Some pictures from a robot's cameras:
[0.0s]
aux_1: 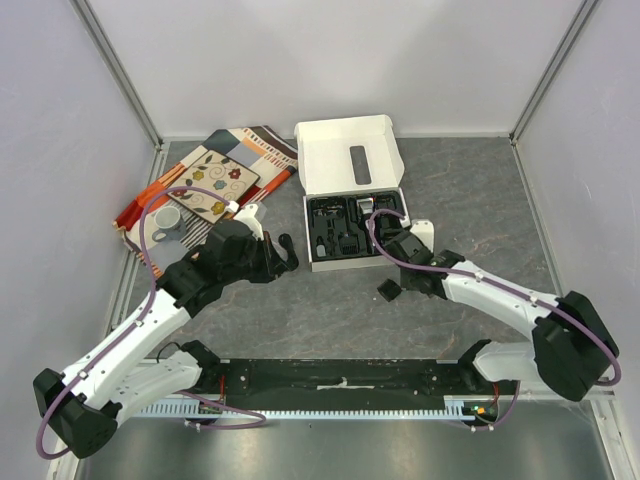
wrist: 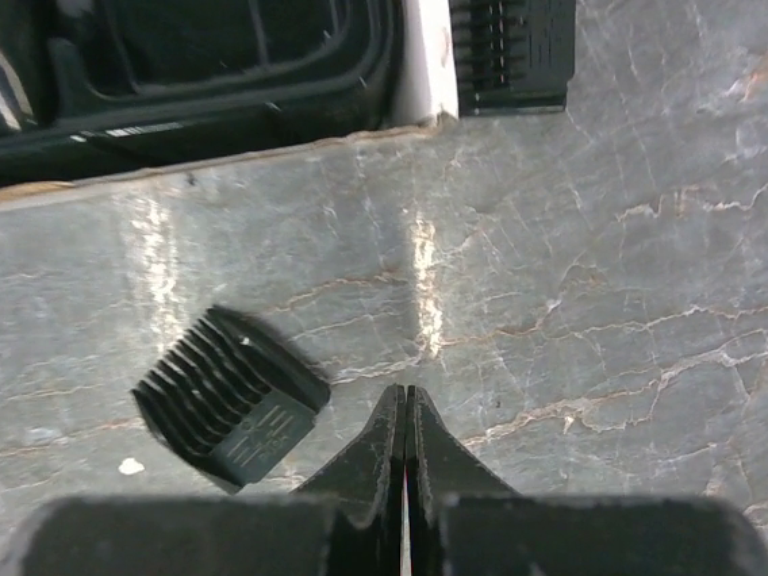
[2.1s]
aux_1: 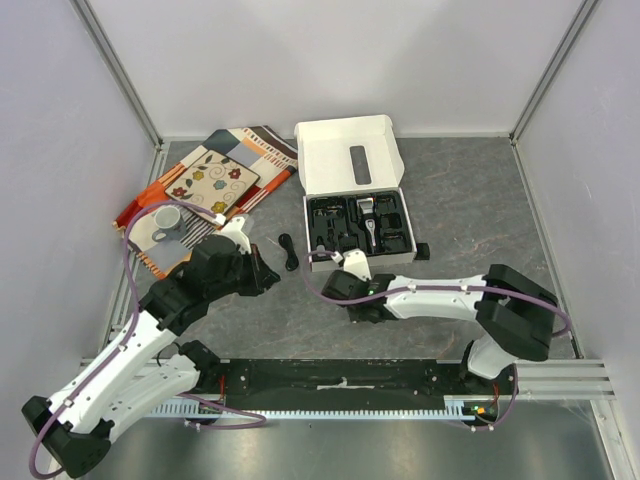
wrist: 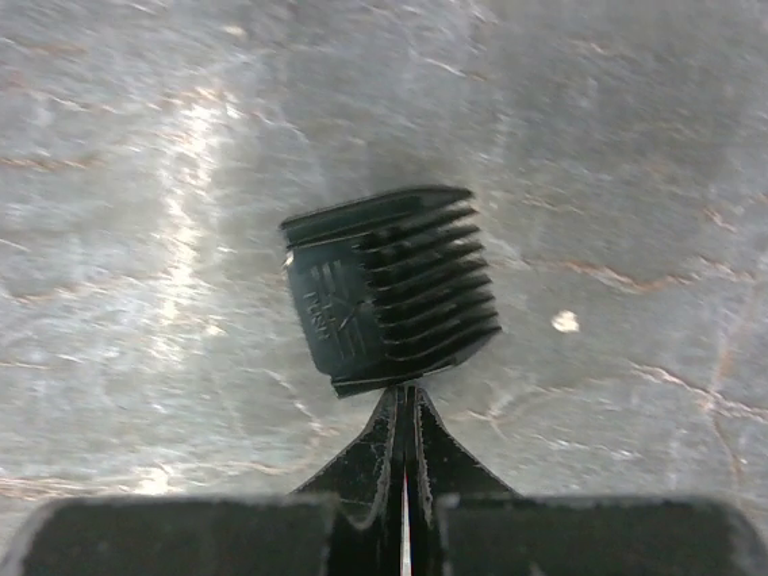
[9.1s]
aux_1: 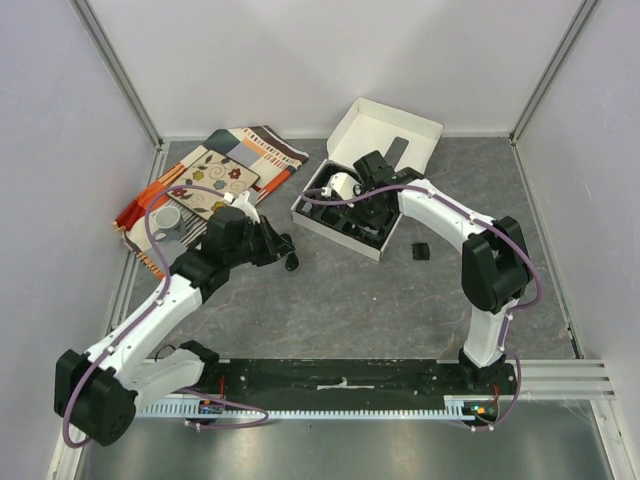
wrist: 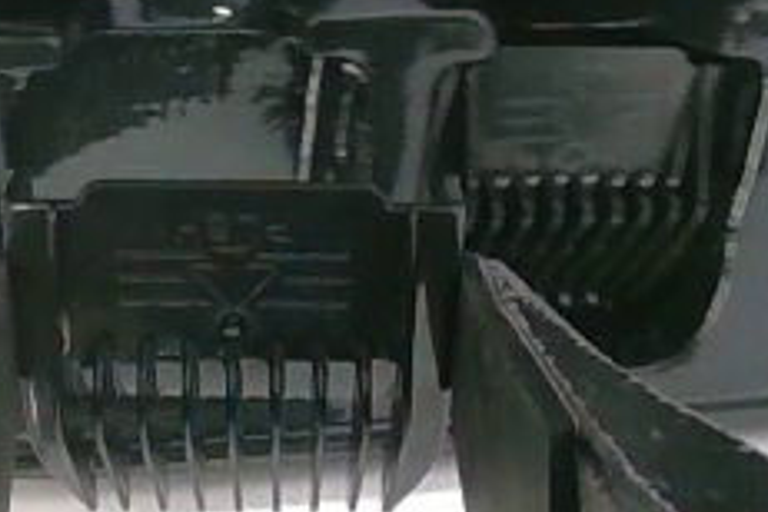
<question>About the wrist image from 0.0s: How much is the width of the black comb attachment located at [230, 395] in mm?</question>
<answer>51</answer>
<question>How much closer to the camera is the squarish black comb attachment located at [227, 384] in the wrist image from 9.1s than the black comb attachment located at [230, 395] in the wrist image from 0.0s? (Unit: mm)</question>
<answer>32</answer>
